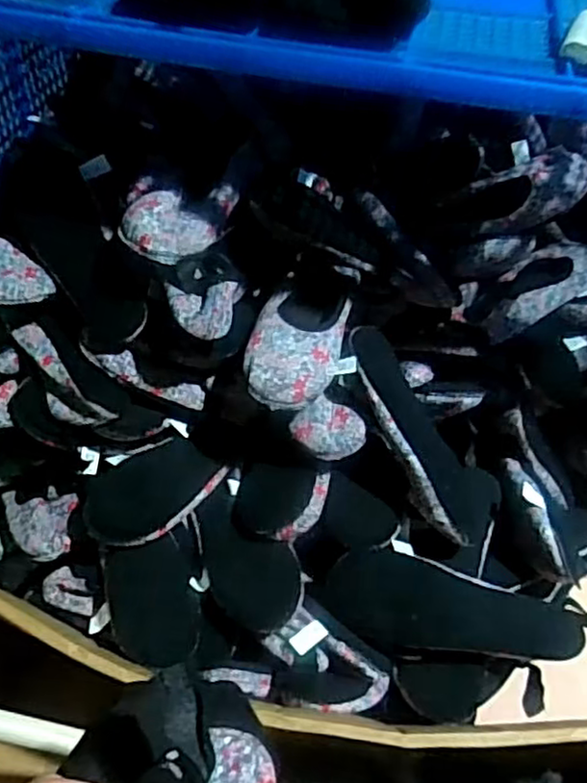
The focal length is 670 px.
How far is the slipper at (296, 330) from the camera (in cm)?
73.4
